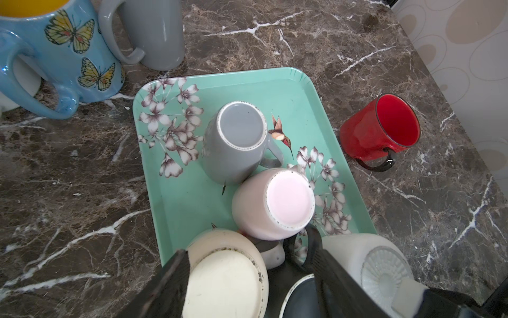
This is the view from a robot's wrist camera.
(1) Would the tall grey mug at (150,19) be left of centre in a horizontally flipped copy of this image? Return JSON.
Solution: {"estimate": "no"}
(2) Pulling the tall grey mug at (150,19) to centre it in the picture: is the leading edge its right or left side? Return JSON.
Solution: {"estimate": "right"}
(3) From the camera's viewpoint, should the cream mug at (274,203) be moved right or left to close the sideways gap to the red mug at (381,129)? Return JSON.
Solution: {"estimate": "right"}
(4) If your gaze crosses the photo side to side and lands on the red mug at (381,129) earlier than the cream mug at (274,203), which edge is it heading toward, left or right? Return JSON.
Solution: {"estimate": "left"}
